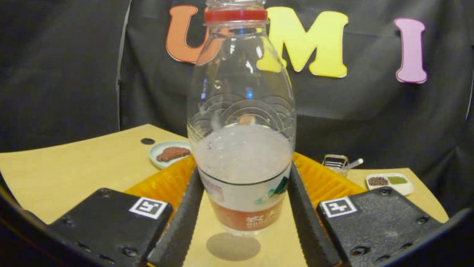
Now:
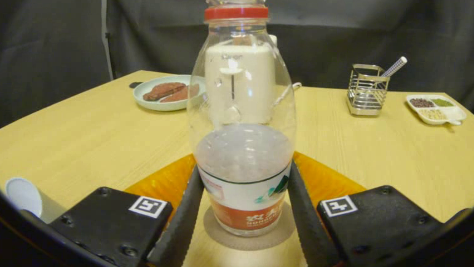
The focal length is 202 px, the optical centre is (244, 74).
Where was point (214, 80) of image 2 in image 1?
moved
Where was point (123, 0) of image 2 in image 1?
[140, 55]
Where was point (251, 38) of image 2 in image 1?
moved
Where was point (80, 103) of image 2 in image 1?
[97, 150]
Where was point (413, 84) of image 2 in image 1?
[379, 163]
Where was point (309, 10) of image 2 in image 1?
[302, 100]
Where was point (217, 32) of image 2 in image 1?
moved
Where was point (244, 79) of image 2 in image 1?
moved
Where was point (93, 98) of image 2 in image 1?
[109, 148]
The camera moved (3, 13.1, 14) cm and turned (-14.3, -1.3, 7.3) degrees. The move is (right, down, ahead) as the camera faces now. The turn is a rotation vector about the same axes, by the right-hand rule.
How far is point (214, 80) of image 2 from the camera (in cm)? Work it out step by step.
Match in image 1: it moved, so can't triangulate
Estimated depth ≈ 9.2 cm
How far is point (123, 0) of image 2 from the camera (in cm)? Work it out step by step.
Match in image 1: (140, 55)
Lens distortion: too large to triangulate
Estimated depth ≈ 80.6 cm
